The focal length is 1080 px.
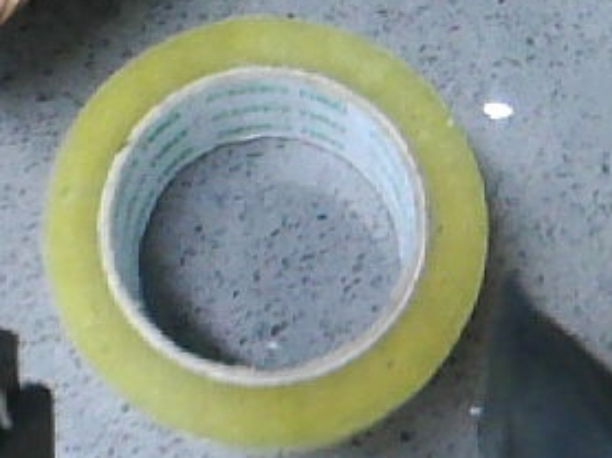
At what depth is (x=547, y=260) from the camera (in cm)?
31.6

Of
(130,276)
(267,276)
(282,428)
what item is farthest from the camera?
(267,276)

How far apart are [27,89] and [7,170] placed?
2.7 cm

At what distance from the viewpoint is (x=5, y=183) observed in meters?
0.322

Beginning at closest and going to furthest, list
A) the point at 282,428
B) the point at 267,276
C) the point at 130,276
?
the point at 282,428
the point at 130,276
the point at 267,276

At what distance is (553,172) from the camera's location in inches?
12.69

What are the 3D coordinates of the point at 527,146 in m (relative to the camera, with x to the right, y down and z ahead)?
(0.065, -0.025, 0.324)

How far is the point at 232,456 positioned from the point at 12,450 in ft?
0.674

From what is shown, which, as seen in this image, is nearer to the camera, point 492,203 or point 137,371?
point 137,371

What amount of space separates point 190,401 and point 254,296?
0.197 feet

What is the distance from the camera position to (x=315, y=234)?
319mm

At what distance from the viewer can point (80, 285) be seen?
266 mm

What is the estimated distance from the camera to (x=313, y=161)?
32.4 cm

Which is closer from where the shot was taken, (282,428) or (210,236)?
(282,428)

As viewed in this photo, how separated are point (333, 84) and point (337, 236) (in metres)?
0.055

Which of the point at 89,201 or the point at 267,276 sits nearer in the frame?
the point at 89,201

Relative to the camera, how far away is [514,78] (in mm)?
330

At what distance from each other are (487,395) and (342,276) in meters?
0.199

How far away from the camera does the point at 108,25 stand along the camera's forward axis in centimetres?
33.4

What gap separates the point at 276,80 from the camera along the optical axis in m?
0.283

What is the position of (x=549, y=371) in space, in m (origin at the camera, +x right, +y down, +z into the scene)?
(0.022, 0.012, 0.100)

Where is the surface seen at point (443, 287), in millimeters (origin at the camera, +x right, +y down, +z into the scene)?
(33, 14, 266)

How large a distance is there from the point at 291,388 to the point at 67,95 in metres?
0.125
